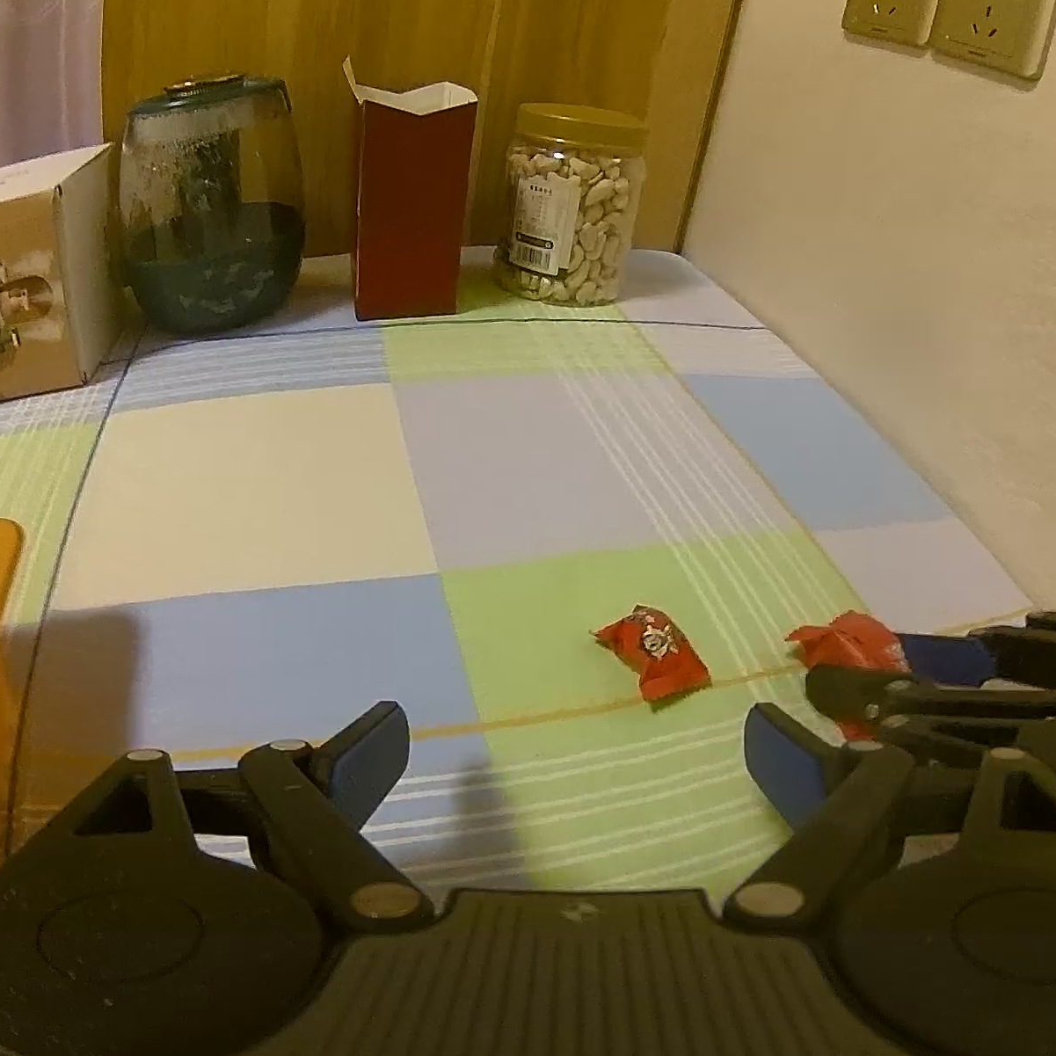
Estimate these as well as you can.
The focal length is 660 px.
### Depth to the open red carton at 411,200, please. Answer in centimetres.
About 34.5 centimetres.

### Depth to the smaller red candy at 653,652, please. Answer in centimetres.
About 22.2 centimetres.

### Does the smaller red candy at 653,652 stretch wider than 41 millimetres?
no

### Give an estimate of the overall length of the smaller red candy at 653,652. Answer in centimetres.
3.6 centimetres.

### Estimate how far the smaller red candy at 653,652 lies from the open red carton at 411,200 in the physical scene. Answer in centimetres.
Just about 30.2 centimetres.

